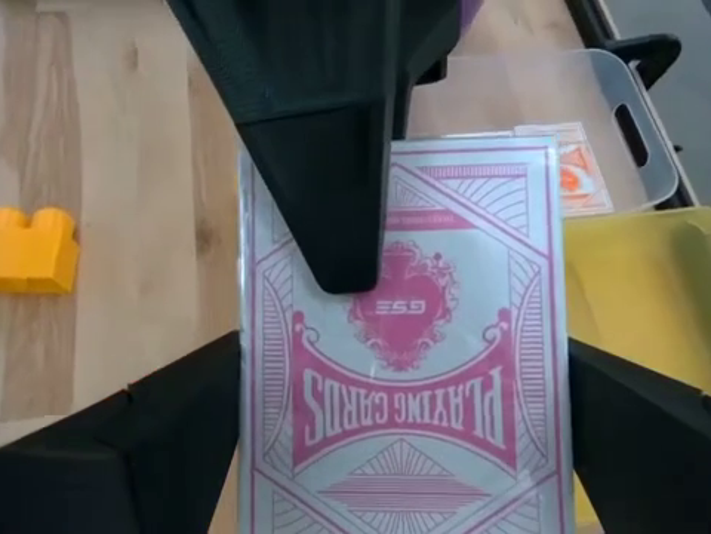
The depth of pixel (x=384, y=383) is 0.093 m.
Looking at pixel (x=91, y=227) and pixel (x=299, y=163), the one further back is pixel (x=91, y=227).
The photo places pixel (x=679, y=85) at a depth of 1.754 m.
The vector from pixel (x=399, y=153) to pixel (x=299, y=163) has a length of 0.021 m.
